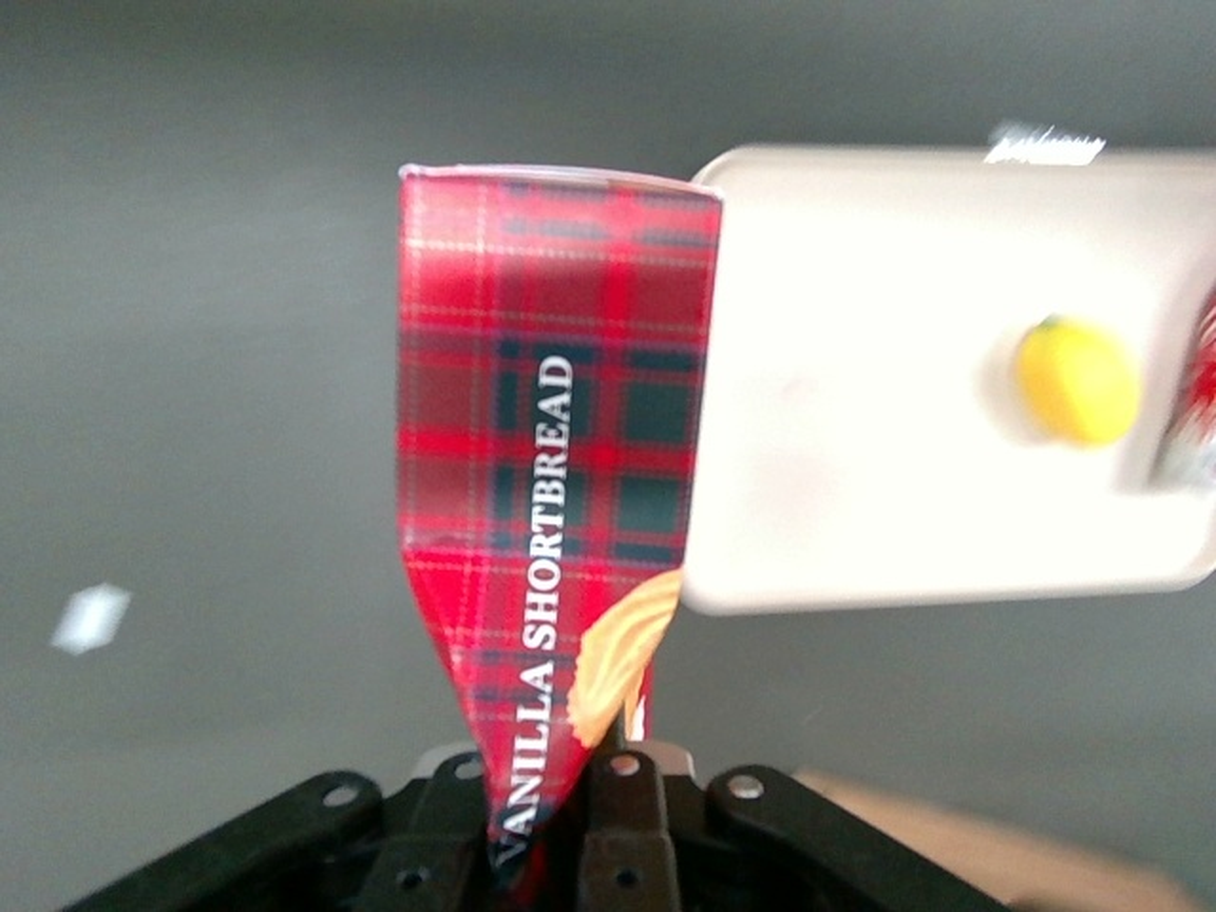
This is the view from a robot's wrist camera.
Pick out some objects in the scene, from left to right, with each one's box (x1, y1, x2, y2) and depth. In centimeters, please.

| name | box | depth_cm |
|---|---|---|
| red package | [397, 167, 720, 868] | 9.7 |
| white tray | [686, 148, 1216, 614] | 45.2 |
| yellow lemon | [1015, 317, 1142, 446] | 41.8 |

